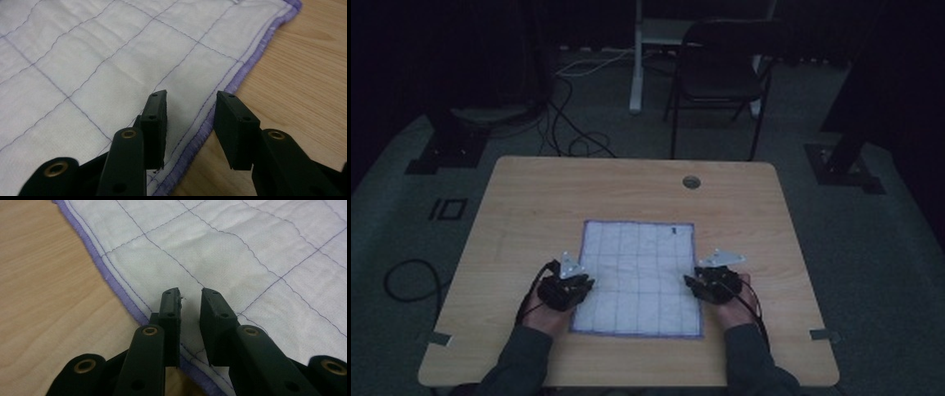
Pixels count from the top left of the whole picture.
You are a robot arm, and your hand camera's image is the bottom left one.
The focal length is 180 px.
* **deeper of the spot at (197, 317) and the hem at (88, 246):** The hem at (88, 246).
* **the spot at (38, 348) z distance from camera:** 4.0 inches.
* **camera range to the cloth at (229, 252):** 5.2 inches.
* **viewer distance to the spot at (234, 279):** 4.9 inches.
